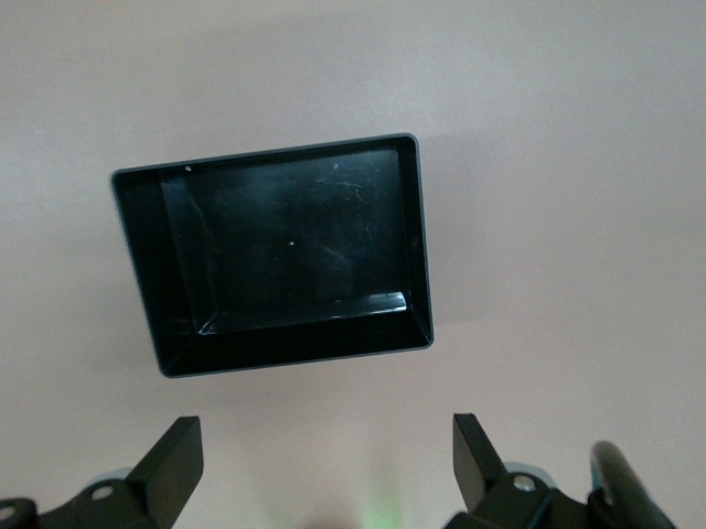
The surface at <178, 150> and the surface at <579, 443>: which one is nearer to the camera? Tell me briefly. The surface at <178, 150>, I think.
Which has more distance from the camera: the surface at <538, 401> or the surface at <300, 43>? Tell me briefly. The surface at <538, 401>, I'd say.
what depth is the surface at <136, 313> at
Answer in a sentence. I'd estimate 0.584 m.
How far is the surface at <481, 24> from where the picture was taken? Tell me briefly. 0.492 m.
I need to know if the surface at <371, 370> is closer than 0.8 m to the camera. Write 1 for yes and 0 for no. 1
